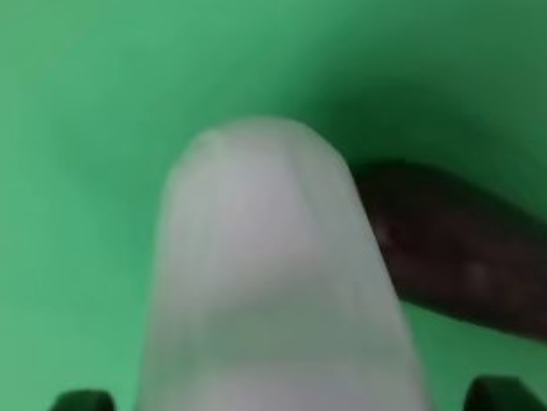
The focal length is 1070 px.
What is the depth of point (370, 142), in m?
0.363
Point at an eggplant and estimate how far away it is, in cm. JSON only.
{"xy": [493, 277], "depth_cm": 35.4}
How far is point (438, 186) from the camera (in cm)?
34.9
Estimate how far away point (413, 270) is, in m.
0.347
